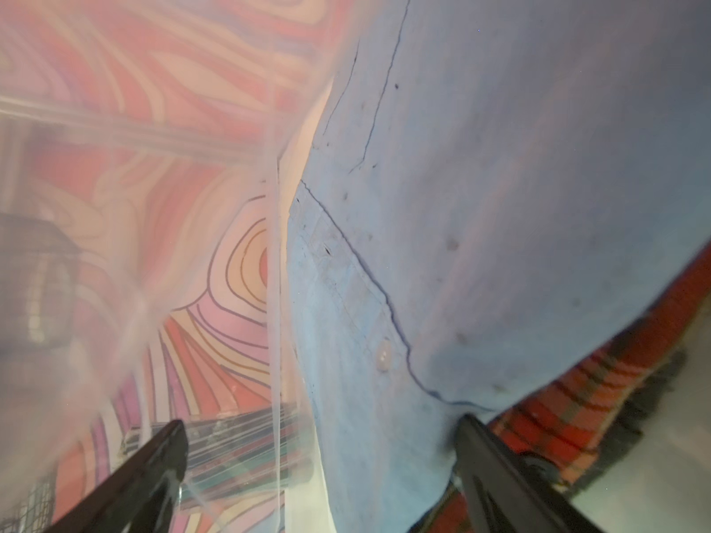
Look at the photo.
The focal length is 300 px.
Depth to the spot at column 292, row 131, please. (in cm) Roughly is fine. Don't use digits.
Forty-eight centimetres.
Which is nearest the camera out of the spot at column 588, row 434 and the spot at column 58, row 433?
The spot at column 588, row 434.
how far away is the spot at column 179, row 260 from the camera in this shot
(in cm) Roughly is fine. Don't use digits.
Forty-six centimetres.
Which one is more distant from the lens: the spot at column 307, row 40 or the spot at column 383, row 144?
The spot at column 307, row 40.
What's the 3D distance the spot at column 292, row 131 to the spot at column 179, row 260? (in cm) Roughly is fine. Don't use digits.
Twenty-seven centimetres.
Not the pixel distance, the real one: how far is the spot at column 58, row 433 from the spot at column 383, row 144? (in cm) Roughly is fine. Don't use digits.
Fifty centimetres.
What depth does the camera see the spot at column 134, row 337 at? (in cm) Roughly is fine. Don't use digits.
Forty-one centimetres.
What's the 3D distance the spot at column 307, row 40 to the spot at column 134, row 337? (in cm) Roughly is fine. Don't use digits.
Forty-four centimetres.
